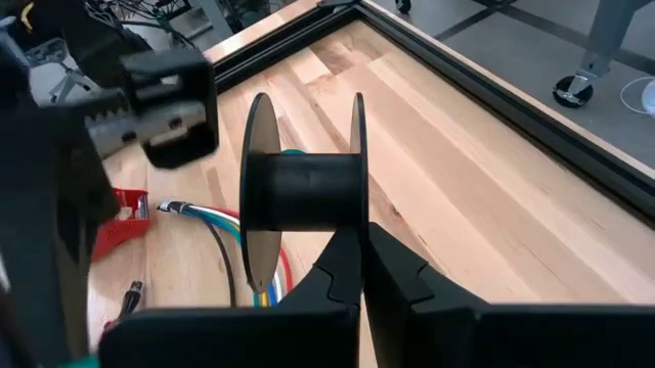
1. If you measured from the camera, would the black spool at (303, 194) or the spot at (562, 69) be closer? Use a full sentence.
Comparing the black spool at (303, 194) with the spot at (562, 69), the nearer to the camera is the black spool at (303, 194).
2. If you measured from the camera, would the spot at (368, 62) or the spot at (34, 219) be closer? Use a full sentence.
Comparing the spot at (368, 62) with the spot at (34, 219), the nearer to the camera is the spot at (34, 219).
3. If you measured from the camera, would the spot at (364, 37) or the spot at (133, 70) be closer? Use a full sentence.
Comparing the spot at (364, 37) with the spot at (133, 70), the nearer to the camera is the spot at (133, 70).
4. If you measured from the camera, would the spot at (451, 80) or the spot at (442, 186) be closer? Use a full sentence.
Comparing the spot at (451, 80) with the spot at (442, 186), the nearer to the camera is the spot at (442, 186).
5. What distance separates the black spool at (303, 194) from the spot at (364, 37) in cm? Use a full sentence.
In the real scene, the black spool at (303, 194) and the spot at (364, 37) are separated by 47.5 cm, point to point.
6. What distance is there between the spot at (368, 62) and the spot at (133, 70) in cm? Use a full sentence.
The distance separating the spot at (368, 62) and the spot at (133, 70) is roughly 39.5 cm.
